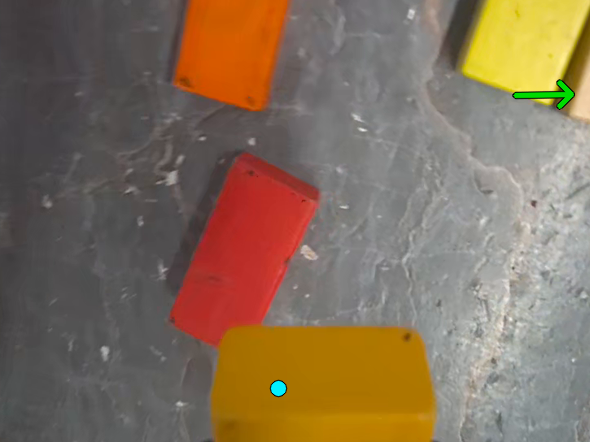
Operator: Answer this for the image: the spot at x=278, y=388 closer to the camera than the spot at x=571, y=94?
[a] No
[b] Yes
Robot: b
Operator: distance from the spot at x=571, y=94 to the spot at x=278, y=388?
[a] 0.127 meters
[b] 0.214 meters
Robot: a
